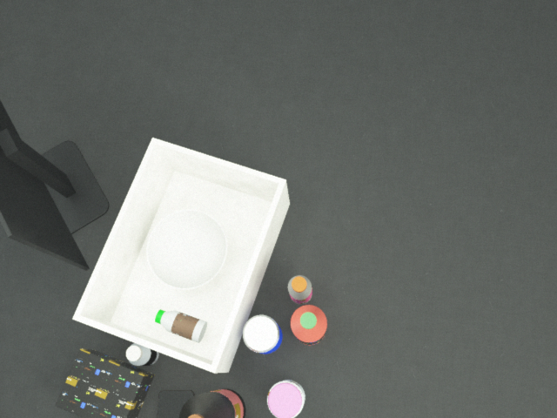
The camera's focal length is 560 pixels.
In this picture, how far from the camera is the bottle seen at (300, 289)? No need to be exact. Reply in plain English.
The camera is 1.1 metres from the bottle seen at (300, 289).
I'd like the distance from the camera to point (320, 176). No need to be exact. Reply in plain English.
It's about 1.3 metres away.
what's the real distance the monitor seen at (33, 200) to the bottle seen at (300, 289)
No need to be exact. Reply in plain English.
I get 0.5 metres.
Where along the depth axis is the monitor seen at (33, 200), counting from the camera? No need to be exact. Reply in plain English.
Approximately 1.1 metres.
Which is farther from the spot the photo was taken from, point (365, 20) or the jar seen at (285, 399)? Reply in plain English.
My answer is point (365, 20).
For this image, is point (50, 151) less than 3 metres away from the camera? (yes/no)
yes
